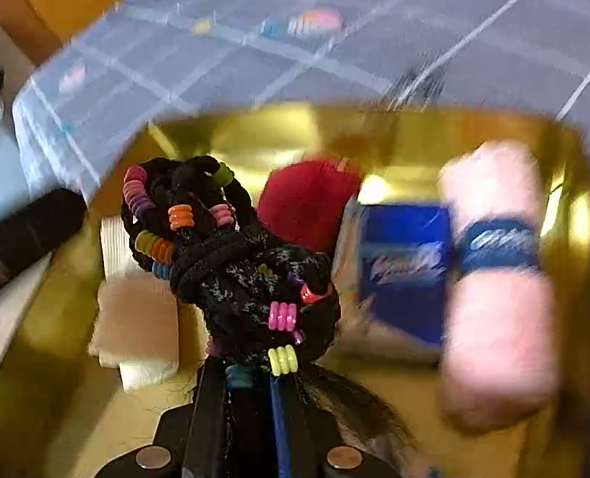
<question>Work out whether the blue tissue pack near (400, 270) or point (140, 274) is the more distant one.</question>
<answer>point (140, 274)</answer>
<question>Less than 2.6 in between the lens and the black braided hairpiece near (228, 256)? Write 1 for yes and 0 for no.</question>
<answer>0</answer>
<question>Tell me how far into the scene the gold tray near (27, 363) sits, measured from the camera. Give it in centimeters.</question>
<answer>about 21.7 cm</answer>
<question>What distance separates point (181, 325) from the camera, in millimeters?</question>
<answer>about 238 mm</answer>
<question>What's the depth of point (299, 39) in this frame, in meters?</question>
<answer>about 0.387 m</answer>
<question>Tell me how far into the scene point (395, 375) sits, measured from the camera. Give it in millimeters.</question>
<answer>about 187 mm</answer>
